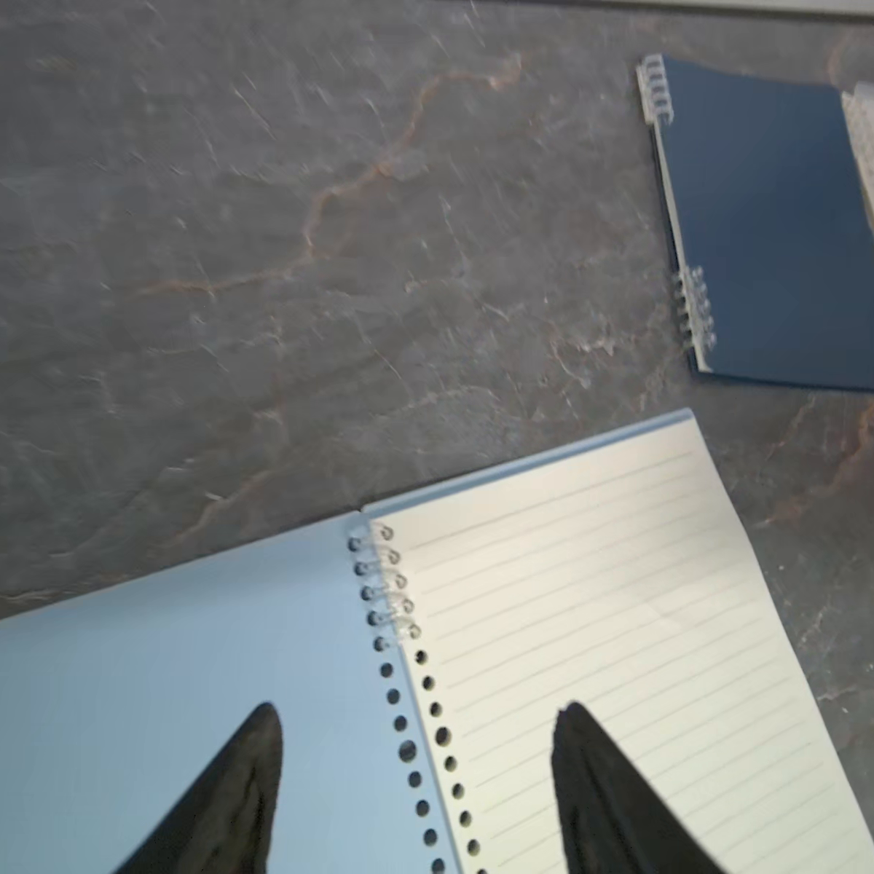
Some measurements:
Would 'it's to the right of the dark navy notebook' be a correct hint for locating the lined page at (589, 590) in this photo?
No.

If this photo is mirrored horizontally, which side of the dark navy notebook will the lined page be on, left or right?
Right.

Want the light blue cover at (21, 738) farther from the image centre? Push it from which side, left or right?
Right.

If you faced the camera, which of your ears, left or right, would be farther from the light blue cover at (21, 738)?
Left.

